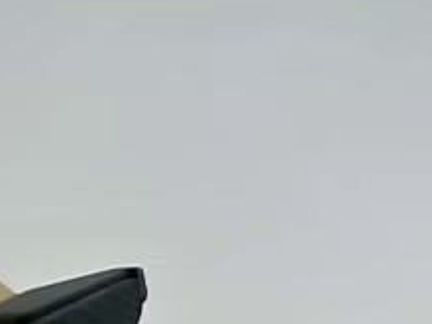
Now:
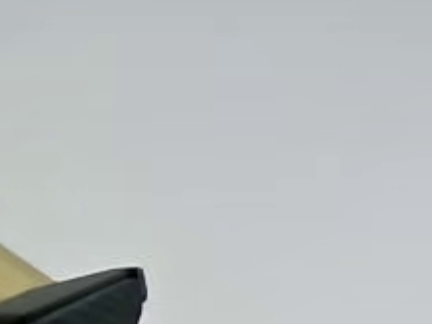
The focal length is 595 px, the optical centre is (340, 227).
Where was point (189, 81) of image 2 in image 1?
[186, 117]
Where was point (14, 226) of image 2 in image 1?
[2, 255]
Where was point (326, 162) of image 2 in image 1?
[319, 202]
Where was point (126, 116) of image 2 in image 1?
[121, 149]
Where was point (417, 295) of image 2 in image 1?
out of view
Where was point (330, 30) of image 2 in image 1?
[328, 73]
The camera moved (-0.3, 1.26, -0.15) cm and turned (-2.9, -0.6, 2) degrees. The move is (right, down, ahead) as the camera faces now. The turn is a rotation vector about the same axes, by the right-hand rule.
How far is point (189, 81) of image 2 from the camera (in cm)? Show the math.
Same point in image 1: (186, 117)
Lens distortion: small
Corrected for the turn = (186, 117) rotated by (2.9, 0.6, -2) degrees = (187, 91)
Shift in y = 91 − 81 = 10 px
Pixels from centre = 91 − 227 = -136 px
Depth = (focal length × move down − pixels from centre × move ahead) / shift = (595 × 1.26 − (-136) × (-0.15)) / 10 = (749.7 − 20.4) / 10 = 729.3 / 10 = 72.9 cm
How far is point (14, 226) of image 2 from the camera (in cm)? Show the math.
Same point in image 1: (2, 255)
Lens distortion: small
Corrected for the turn = (2, 255) rotated by (2.9, 0.6, -2) degrees = (11, 236)
Shift in y = 236 − 226 = 10 px
Pixels from centre = 236 − 227 = 9 px
Depth = (focal length × move down − pixels from centre × move ahead) / shift = (595 × 1.26 − 9 × (-0.15)) / 10 = (749.7 − (-1.35)) / 10 = 751.05 / 10 = 75.1 cm
